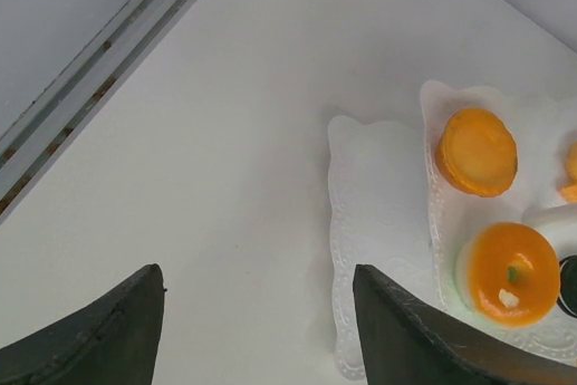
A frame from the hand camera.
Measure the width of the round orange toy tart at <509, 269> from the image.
68 mm
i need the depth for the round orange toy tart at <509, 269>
Somewhere near 305 mm.
